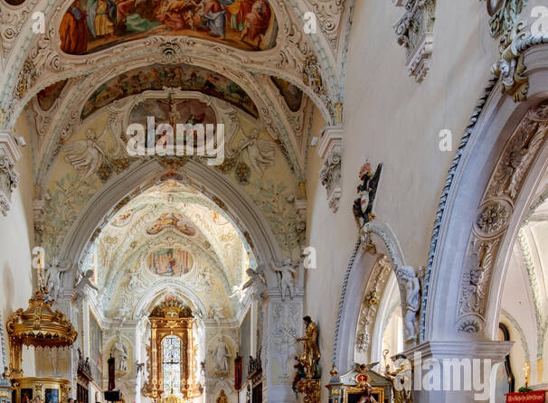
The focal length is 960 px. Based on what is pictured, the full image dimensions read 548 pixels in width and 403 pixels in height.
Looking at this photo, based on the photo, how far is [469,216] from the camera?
9.72m

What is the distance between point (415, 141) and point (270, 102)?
28.5ft

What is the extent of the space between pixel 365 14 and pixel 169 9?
4.75m

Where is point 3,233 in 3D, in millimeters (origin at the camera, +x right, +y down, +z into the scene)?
(-4665, 558, 16150)

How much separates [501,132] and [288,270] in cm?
1206

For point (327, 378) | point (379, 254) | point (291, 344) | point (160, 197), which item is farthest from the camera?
point (160, 197)

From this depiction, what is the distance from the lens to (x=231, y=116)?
2122 centimetres

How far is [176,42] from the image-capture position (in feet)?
59.6

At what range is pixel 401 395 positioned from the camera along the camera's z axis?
1105 centimetres

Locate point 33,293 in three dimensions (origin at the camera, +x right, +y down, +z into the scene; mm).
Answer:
(-4875, 1865, 19044)

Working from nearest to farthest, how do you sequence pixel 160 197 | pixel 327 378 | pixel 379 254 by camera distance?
pixel 379 254
pixel 327 378
pixel 160 197

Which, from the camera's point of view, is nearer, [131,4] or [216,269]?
[131,4]

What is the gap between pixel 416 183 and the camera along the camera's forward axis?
11090 mm

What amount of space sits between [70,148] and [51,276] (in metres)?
2.84

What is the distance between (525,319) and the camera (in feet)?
58.3

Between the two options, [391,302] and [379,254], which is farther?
[391,302]

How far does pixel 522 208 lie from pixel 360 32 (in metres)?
5.40

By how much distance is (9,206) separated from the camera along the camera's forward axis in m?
16.5

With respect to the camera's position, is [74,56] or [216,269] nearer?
[74,56]

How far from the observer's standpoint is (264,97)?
19.6m

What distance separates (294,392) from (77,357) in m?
5.94

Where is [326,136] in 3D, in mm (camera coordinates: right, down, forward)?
(852, -1060, 15811)

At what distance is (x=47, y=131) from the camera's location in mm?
19318
